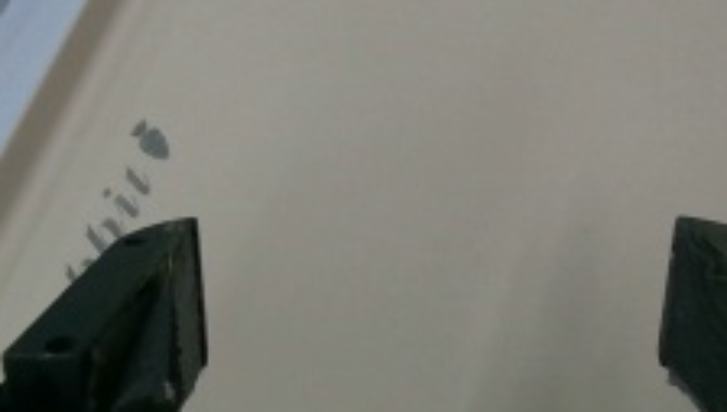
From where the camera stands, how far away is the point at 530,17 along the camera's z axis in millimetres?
204

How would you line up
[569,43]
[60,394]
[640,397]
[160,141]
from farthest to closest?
[160,141] > [569,43] > [640,397] > [60,394]

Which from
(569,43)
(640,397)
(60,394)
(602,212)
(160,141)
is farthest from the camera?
(160,141)

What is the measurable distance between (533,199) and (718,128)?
0.154 feet

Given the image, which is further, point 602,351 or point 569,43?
point 569,43

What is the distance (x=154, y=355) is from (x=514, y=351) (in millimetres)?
104

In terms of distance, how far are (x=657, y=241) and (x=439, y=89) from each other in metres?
0.076

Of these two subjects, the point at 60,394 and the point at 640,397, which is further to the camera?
the point at 640,397

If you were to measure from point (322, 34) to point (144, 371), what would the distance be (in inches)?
6.83

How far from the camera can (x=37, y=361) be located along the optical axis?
2.63 inches

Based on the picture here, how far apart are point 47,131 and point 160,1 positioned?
6.5 centimetres

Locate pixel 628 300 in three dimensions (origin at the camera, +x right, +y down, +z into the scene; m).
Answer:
(0.060, 0.021, 0.159)

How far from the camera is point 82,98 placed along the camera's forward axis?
262 millimetres

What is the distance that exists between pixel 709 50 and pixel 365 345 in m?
0.116

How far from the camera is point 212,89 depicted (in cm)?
24.1

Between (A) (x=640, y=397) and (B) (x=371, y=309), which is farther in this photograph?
(B) (x=371, y=309)

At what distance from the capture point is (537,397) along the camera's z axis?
15.7 cm

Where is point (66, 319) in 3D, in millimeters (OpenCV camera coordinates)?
(-31, 12, 74)

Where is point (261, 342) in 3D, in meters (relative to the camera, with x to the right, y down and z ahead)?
(-0.028, 0.037, 0.191)

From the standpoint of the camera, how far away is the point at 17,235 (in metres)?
0.244

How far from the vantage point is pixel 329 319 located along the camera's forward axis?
0.611 feet

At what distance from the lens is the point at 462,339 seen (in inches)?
6.69

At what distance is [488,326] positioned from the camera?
16.9 centimetres
